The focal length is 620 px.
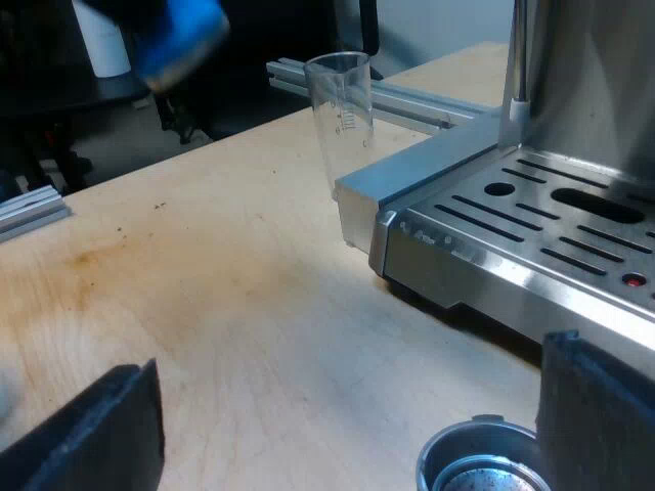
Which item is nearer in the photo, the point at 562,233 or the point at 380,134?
the point at 562,233

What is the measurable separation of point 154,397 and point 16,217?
0.534 m

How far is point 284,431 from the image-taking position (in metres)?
0.328

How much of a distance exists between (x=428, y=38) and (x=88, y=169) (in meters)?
1.297

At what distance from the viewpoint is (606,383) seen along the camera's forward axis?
85mm

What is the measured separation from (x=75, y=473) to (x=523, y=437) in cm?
22.2

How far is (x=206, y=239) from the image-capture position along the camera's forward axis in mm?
516

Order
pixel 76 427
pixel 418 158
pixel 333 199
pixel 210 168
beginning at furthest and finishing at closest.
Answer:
pixel 210 168 → pixel 333 199 → pixel 418 158 → pixel 76 427

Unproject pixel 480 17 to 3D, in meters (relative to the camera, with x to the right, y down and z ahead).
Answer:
(0.292, -0.484, 1.276)

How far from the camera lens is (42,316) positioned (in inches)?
17.71

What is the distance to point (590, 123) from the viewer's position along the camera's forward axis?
0.396 m

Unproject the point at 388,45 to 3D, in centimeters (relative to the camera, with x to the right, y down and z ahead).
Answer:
(12.9, -52.3, 155.5)

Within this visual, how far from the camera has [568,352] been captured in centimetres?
9.6

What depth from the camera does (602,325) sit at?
0.945 feet

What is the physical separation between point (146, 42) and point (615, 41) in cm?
25.8

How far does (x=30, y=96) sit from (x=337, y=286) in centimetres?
122.3

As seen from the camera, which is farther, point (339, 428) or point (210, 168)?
point (210, 168)

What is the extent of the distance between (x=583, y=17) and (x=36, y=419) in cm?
39.4

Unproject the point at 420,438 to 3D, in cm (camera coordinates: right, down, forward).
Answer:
(4.2, 9.0, 31.1)

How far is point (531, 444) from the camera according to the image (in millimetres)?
259

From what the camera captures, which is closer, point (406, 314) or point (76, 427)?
point (76, 427)

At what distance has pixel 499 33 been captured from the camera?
1.251 meters

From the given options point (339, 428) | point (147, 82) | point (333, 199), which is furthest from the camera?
point (333, 199)
